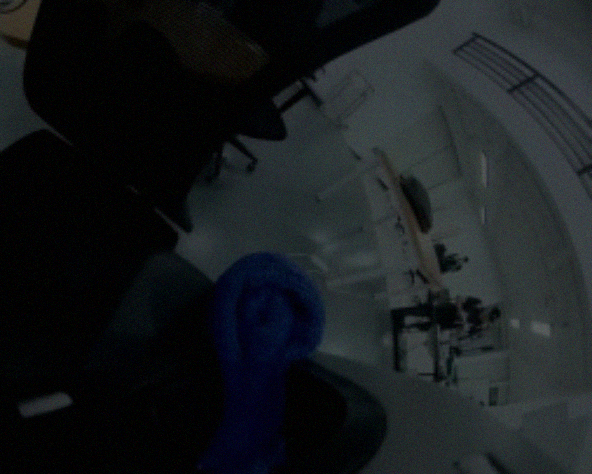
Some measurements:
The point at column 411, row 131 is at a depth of 14 feet.
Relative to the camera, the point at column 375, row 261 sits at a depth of 9 feet.
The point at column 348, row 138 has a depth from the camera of 15 feet.
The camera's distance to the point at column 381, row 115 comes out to 13 feet.
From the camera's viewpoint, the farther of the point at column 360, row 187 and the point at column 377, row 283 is the point at column 360, row 187.
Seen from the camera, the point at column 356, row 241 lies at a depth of 8 feet.
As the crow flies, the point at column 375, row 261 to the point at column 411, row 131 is 12 feet.
